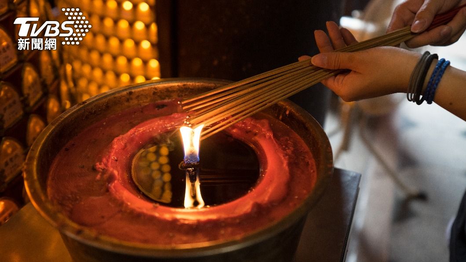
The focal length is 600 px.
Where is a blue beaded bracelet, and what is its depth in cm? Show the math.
Position in the image: (432, 79)
Edge pixels: (420, 104), (442, 58)
Apparent size = sqrt((442 - 420)^2 + (104 - 58)^2) = 51 px
Real size ≈ 6.4 cm
Distance from the camera = focal length * real size / apparent size = 600 * 6.4 / 51 = 75.3 cm
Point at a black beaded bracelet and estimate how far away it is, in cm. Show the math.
Position in the image: (419, 77)
Edge pixels: (411, 101), (428, 52)
Apparent size = sqrt((428 - 411)^2 + (101 - 52)^2) = 52 px
Real size ≈ 6.6 cm
Distance from the camera = focal length * real size / apparent size = 600 * 6.6 / 52 = 76.2 cm
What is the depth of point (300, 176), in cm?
69.9
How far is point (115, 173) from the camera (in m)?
0.690
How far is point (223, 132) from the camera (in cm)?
76.9
